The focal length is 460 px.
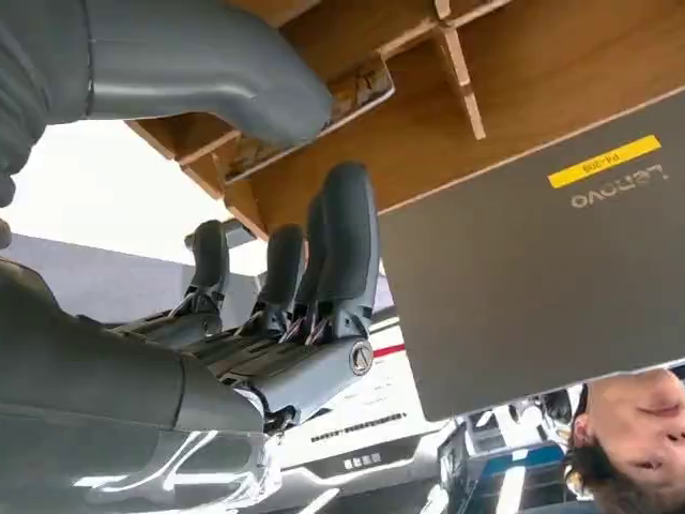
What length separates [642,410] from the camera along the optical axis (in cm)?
59.8

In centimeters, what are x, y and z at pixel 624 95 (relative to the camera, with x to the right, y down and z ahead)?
(10.2, -5.8, 17.0)

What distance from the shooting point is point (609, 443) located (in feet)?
2.011

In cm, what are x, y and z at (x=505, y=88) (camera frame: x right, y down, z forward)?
(6.5, -6.7, 18.7)

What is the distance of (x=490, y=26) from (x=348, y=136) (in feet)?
0.244

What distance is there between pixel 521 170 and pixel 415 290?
12.6cm

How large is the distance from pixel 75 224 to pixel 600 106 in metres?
0.398

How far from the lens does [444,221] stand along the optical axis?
381mm

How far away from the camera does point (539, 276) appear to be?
332 millimetres

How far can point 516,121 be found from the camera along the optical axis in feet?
0.596

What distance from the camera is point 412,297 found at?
1.204 feet

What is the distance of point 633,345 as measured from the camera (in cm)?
29.2

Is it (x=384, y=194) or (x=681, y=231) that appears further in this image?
(x=681, y=231)

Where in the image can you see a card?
[360, 88]

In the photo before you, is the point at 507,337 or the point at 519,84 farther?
the point at 507,337

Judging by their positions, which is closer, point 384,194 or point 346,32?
point 346,32

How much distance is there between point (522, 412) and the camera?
1795 mm

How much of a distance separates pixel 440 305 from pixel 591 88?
8.15 inches
